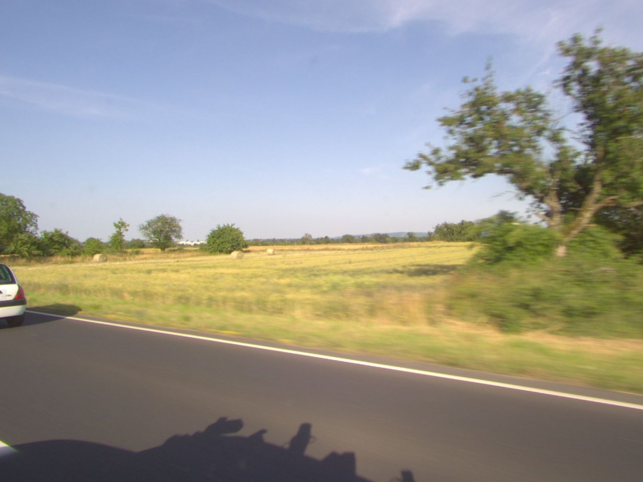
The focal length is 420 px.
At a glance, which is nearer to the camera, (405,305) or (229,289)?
(405,305)

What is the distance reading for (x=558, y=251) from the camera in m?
14.5

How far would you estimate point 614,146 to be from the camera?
49.0ft

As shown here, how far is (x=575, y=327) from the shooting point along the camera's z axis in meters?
8.24

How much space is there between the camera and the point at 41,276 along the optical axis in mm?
24462

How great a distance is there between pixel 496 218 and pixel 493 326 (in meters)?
8.86

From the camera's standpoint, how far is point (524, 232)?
13589 mm

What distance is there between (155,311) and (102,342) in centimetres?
363

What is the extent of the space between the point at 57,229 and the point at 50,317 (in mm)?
70824

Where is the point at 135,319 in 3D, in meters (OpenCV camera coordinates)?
(-4.10, 1.69, 9.66)

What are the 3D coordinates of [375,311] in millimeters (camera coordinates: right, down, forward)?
(1449, 1780, 10959)

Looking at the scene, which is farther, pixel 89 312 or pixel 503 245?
pixel 503 245

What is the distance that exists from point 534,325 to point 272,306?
7.33 m

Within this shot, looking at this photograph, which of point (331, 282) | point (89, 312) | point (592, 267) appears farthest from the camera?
point (331, 282)

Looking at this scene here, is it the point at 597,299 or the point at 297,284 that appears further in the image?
the point at 297,284

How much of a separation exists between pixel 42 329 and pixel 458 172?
12.6 metres

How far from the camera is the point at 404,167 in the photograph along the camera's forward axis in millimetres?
16425

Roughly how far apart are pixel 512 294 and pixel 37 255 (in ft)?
253

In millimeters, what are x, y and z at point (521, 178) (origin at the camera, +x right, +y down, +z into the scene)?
(6629, -1979, 13514)

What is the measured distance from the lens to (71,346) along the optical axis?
7136 mm

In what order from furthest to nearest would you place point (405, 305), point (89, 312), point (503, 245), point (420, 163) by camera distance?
point (420, 163) > point (503, 245) > point (89, 312) > point (405, 305)

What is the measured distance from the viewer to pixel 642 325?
7644 millimetres

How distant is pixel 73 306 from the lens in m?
12.0
